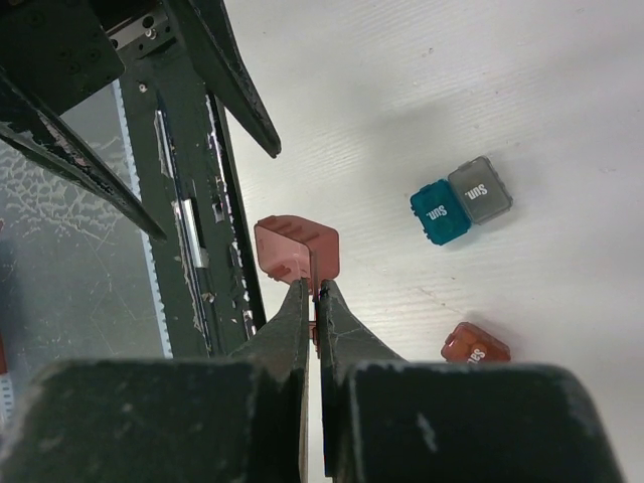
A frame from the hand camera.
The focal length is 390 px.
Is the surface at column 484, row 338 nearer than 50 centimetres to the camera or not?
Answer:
Yes
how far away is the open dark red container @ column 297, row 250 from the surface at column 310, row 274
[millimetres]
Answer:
~13 millimetres
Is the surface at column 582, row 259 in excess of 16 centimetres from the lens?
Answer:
Yes
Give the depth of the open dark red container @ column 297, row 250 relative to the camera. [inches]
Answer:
~6.5 inches
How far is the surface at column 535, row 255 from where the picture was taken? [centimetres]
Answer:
~25.9 centimetres
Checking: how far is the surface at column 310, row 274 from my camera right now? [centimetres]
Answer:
~15.7 centimetres
